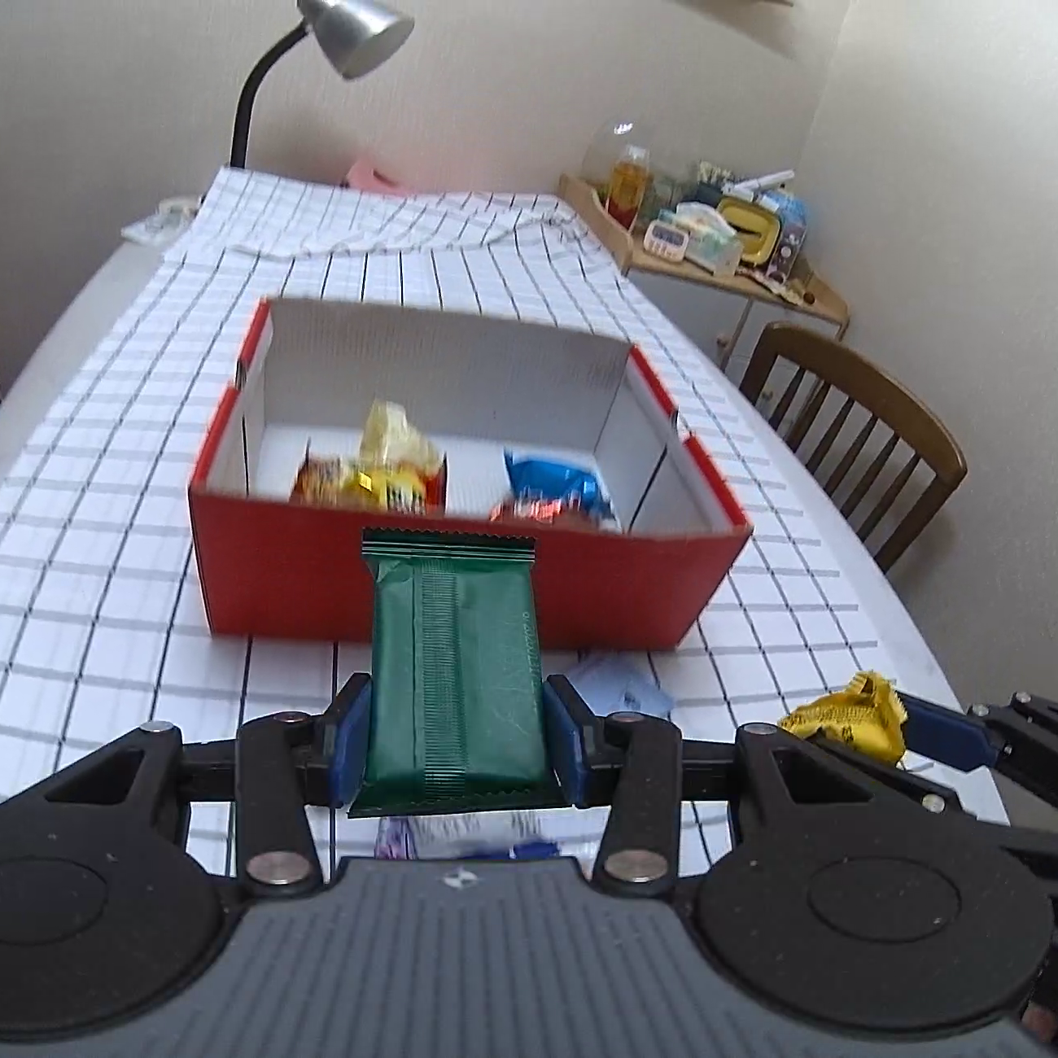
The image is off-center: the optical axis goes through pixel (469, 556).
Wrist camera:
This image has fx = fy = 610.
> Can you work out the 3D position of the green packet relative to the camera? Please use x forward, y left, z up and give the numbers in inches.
[5.8, 0.1, -1.2]
